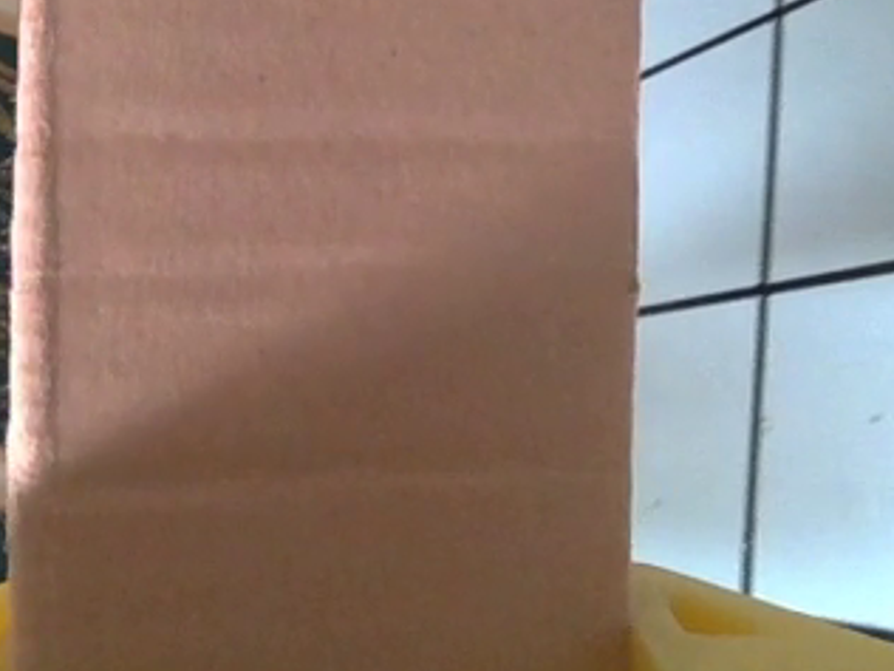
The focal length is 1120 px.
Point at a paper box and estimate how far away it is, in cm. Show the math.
Location: (326, 117)
Endpoints: (14, 270), (631, 280)
Apparent size = sqrt((631 - 14)^2 + (280 - 270)^2) = 617 px
Real size ≈ 4.1 cm
Distance from the camera = focal length * real size / apparent size = 1120 * 4.1 / 617 = 7.4 cm
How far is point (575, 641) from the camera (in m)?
0.075
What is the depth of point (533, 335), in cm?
7.5
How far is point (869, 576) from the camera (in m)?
0.297
